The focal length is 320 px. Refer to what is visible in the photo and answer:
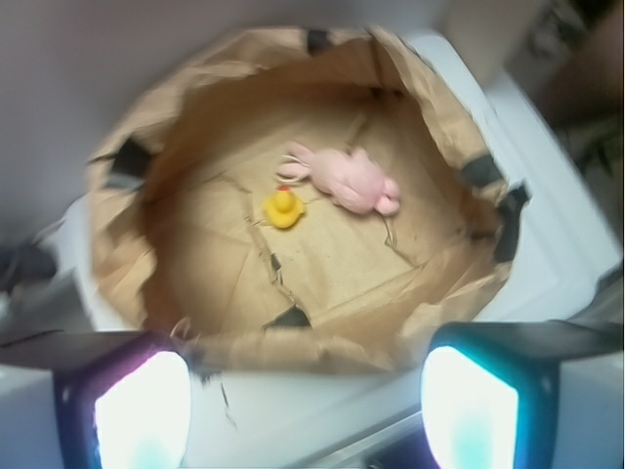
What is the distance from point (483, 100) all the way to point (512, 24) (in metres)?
0.076

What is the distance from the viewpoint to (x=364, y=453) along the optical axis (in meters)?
0.249

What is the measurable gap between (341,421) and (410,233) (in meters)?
0.165

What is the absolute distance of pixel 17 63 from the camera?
177mm

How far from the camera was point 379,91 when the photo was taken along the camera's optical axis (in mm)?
278

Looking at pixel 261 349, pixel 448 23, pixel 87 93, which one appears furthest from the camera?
pixel 448 23

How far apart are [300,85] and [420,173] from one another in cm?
13.0

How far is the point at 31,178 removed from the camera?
26.5 cm

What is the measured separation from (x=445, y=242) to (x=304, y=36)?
0.190m

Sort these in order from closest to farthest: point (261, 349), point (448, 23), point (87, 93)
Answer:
point (261, 349), point (87, 93), point (448, 23)

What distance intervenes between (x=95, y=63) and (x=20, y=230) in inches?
8.23

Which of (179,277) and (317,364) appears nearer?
(317,364)

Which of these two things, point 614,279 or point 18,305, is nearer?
point 614,279

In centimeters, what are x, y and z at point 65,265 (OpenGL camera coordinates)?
(-22.5, -2.5, -30.1)

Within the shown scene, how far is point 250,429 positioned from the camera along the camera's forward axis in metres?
0.261

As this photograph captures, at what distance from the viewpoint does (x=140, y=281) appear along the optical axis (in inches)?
7.18

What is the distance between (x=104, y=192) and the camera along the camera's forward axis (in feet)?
0.628

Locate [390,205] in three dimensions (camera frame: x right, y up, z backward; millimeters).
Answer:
(75, 27, -259)

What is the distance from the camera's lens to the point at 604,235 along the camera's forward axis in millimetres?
256

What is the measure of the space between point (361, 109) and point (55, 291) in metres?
0.339

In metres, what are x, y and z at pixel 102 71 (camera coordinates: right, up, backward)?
(-0.134, 0.115, -0.210)

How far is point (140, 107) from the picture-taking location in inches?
8.11

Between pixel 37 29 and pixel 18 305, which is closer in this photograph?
pixel 37 29
